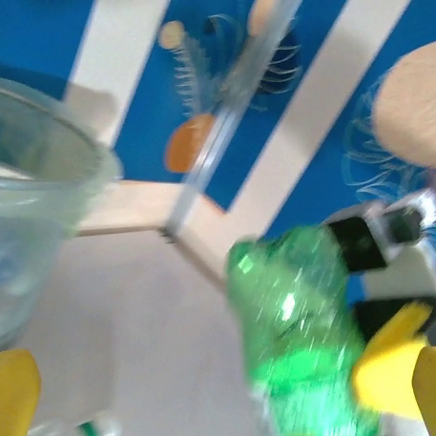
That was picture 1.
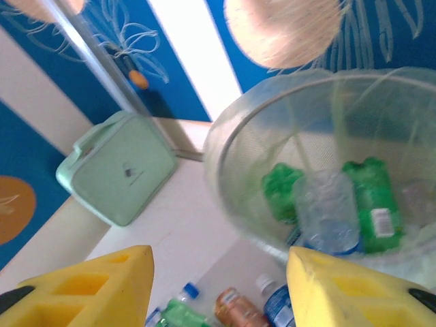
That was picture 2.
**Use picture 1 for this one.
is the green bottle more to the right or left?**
right

